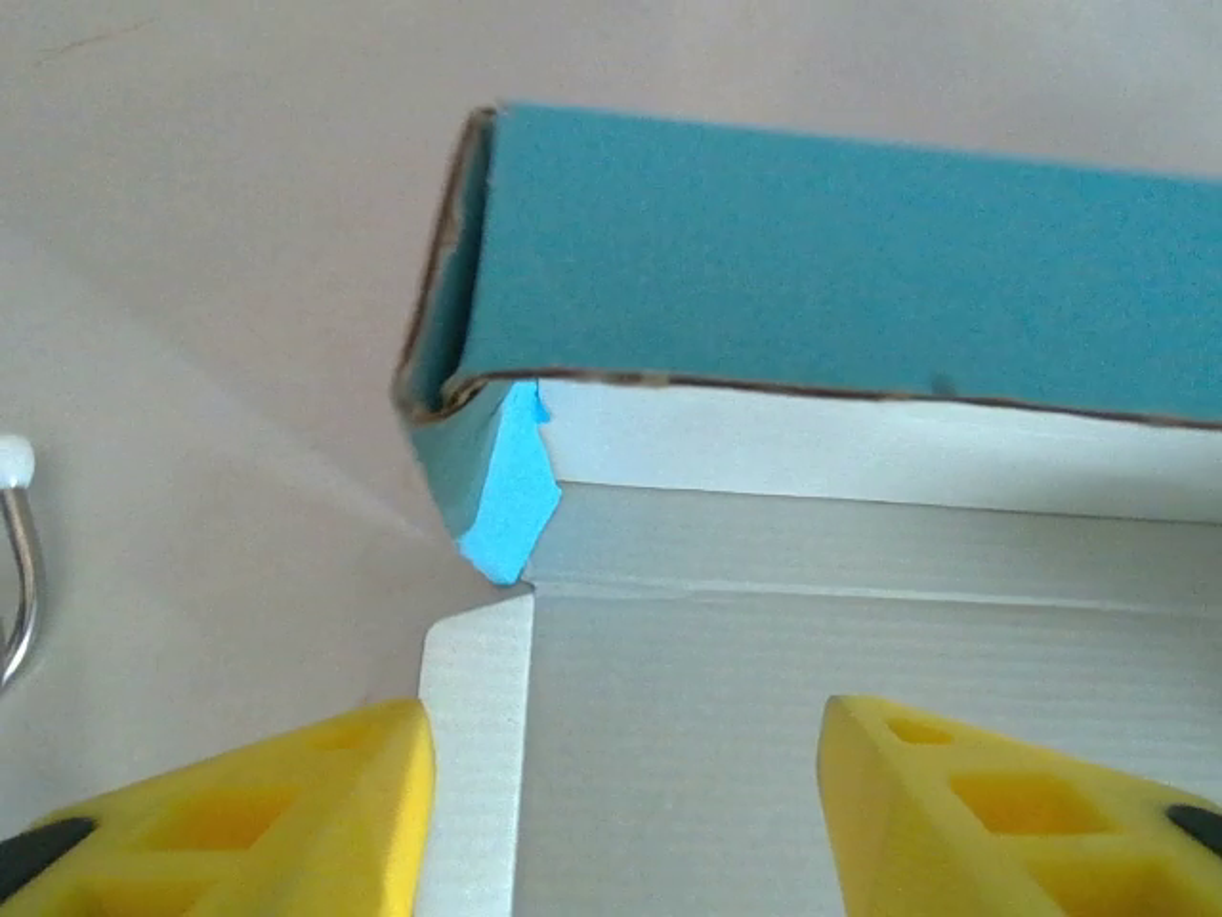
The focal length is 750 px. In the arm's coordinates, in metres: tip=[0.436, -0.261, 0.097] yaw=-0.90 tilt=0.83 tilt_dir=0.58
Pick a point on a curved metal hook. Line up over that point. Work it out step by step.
Curved metal hook: at (20, 554)
Where the gripper would land: (589, 746)
Error right in the picture: about -0.130 m
Error up in the picture: about 0.041 m
Picture right, in the arm's axes = (cos(yaw), sin(yaw)) = (cos(-0.90), sin(-0.90)) = (0.622, -0.783)
Picture up, in the arm's axes = (-sin(yaw), cos(yaw)) = (0.783, 0.622)
Move = error right * picture right + error up * picture up = -0.130 * (0.622, -0.783) + 0.041 * (0.783, 0.622) = (-0.049, 0.127) m
Target = tip + move = (0.436, -0.261) + (-0.049, 0.127) = (0.387, -0.134) m
Distance to move = sqrt((-0.049)^2 + 0.127^2) = 0.136 m
Already lined up (within 0.02 m)? 0.136 >= 0.02, so no
